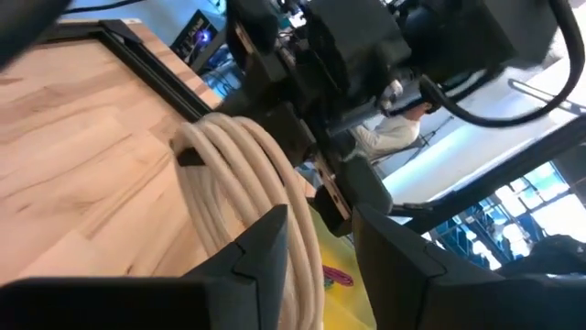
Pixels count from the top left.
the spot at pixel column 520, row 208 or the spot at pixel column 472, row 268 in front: The spot at pixel column 472, row 268.
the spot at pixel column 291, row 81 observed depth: 19.4 cm.
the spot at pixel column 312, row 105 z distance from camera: 18.9 cm.
